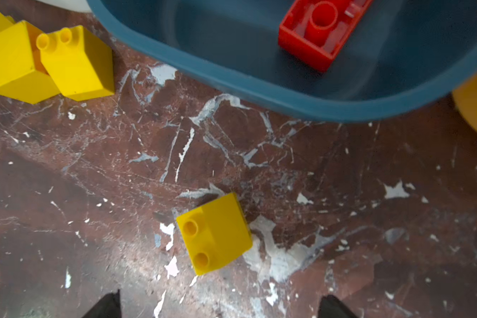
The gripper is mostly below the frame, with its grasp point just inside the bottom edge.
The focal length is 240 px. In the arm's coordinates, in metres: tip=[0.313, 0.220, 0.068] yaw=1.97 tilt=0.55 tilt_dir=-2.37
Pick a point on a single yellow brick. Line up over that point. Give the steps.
Single yellow brick: pixel (215, 234)
Where the gripper would land: (237, 258)
Error right in the image ≈ -0.008 m
Error up in the image ≈ 0.019 m
Image right, in the arm's axes = (cos(yaw), sin(yaw)) = (cos(1.97), sin(1.97)) = (-0.389, 0.921)
Image up, in the arm's axes = (-sin(yaw), cos(yaw)) = (-0.921, -0.389)
Move = error right × image right + error up × image up = -0.008 × (-0.389, 0.921) + 0.019 × (-0.921, -0.389) = (-0.014, -0.015) m
Goal = tip + move = (0.313, 0.220) + (-0.014, -0.015) = (0.299, 0.205) m
Length of the move = √((-0.014)² + (-0.015)²) = 0.021 m
Lined up before moving (within 0.02 m)? 0.021 ≥ 0.02, so no
